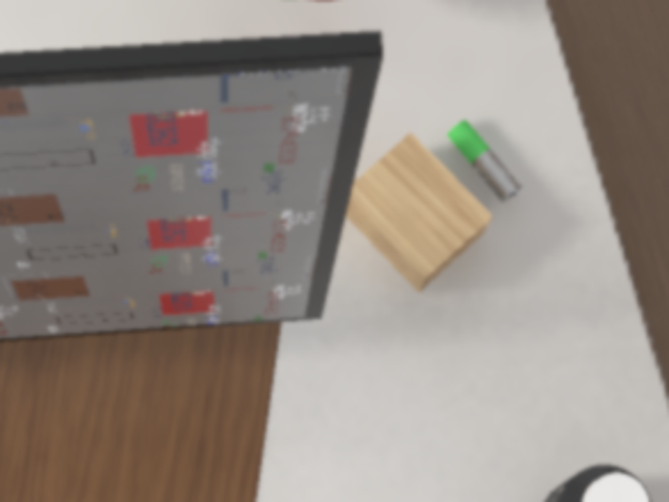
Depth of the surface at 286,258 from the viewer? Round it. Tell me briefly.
It's about 30 inches away.
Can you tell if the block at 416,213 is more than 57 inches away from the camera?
nope
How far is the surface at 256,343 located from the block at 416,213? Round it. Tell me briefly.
The distance is about 4 inches.
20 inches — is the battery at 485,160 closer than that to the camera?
nope
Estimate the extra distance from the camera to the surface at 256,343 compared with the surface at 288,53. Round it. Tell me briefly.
The gap is 19 inches.
